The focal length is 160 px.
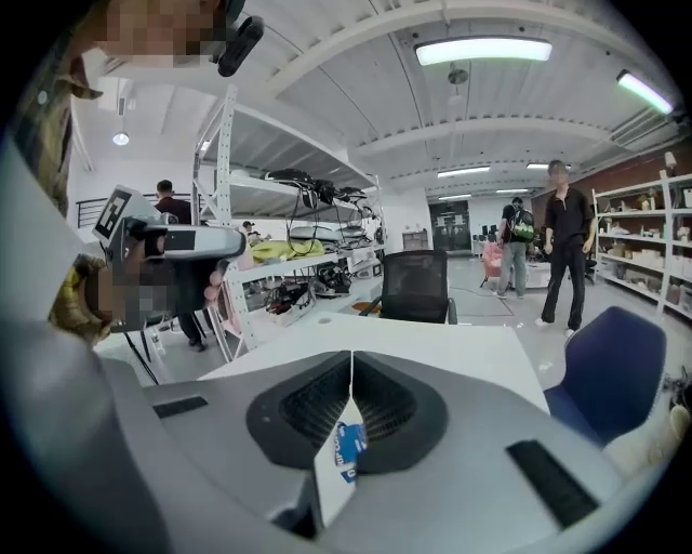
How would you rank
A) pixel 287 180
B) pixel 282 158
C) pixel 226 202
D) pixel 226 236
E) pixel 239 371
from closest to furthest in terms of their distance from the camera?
1. pixel 226 236
2. pixel 239 371
3. pixel 226 202
4. pixel 287 180
5. pixel 282 158

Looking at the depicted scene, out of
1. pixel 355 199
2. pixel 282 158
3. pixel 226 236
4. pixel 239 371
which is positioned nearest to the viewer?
pixel 226 236

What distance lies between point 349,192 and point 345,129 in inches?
60.13

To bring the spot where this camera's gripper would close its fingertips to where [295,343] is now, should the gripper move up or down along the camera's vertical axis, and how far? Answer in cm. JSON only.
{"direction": "down", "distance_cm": 20.7}

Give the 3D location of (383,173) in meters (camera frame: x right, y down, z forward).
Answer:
(0.914, -2.679, 4.054)

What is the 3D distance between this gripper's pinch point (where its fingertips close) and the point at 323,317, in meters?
0.665

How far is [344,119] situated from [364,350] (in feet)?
9.375

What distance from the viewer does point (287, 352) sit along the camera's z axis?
48.8cm

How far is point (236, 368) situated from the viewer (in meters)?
0.397

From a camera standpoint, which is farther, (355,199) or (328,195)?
(355,199)

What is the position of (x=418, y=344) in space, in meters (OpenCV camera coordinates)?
(0.210, 0.224, 0.452)

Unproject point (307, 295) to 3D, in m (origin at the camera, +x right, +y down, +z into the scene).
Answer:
(-0.301, 0.176, 1.130)

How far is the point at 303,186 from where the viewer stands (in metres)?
0.992

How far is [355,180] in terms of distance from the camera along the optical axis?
6.046ft

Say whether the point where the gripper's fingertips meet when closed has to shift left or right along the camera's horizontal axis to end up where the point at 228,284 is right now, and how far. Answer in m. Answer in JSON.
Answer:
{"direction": "left", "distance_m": 0.488}

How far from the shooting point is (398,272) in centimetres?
123.7

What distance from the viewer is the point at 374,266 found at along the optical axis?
6.927 feet

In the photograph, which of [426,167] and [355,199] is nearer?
[355,199]

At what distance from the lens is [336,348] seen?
0.490 m

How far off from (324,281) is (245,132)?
1.364 metres

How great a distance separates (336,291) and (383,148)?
2721mm

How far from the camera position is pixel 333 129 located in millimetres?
2061

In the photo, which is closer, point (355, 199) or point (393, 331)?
point (393, 331)

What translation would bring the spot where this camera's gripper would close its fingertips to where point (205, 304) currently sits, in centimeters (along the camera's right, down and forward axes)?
(-16.1, -1.4, 4.5)

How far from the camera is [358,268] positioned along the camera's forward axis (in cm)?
213.5

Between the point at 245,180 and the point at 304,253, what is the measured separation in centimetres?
51.3

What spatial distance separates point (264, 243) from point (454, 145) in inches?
150.03
